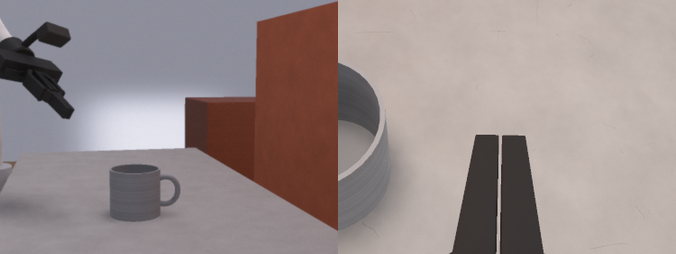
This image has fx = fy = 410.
distance from camera to pixel column 503, row 86 (inches)	15
distance from camera to pixel column 585, row 69 (inches)	16
distance from camera to pixel column 555, row 33 (inches)	17
distance from camera to pixel column 367, row 89 (inches)	11
